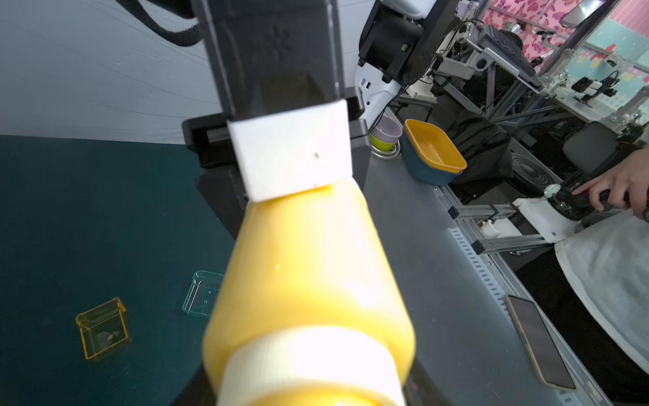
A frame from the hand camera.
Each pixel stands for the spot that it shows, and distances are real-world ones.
A straight line from the spot at pixel column 62, row 137 to the spot at pixel column 68, row 198 would be 23.3 centimeters long.
For the spot at pixel column 42, row 125 versus the spot at pixel column 473, row 132, the deeper object is the spot at pixel column 473, row 132.
The camera is separated from the spot at pixel column 62, row 137 by 54.5 centimeters.
The spot at pixel column 68, row 198 lies at roughly 43.0 centimeters from the camera.
From the lens, the spot at pixel column 231, row 303 is about 6.3 centimeters away.
